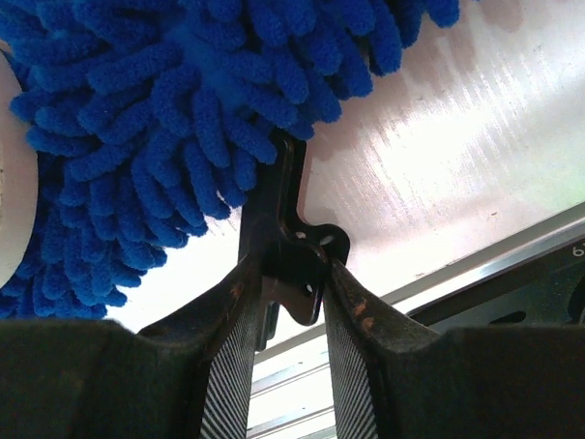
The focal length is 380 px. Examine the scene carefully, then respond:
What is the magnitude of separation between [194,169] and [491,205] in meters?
0.11

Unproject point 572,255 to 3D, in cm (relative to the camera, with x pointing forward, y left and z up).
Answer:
(14.9, -11.1, -1.4)

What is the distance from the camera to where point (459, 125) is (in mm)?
134

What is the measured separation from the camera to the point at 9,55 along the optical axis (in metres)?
0.11

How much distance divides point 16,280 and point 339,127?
4.96 inches

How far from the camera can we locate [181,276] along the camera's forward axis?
173mm

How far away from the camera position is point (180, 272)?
0.563 feet

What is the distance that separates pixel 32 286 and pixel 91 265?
2.7 centimetres

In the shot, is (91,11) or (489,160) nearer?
(91,11)

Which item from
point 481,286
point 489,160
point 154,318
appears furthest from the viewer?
point 154,318

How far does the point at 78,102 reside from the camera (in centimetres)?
10.4

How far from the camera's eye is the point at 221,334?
0.08 meters

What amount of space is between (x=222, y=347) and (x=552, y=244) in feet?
0.46

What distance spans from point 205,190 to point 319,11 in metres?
0.06

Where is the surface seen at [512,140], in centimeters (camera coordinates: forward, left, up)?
(13.5, -7.9, 2.8)

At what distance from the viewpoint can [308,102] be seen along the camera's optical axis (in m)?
0.11

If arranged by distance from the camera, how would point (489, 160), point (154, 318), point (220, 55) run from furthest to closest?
1. point (154, 318)
2. point (489, 160)
3. point (220, 55)

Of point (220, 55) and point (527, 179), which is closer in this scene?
point (220, 55)

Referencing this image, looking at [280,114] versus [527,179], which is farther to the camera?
[527,179]

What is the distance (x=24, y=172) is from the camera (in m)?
0.11

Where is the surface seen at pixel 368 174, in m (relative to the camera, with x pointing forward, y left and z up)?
(0.145, -0.029, 0.017)

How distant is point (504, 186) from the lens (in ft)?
0.47

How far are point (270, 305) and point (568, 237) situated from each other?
121 millimetres
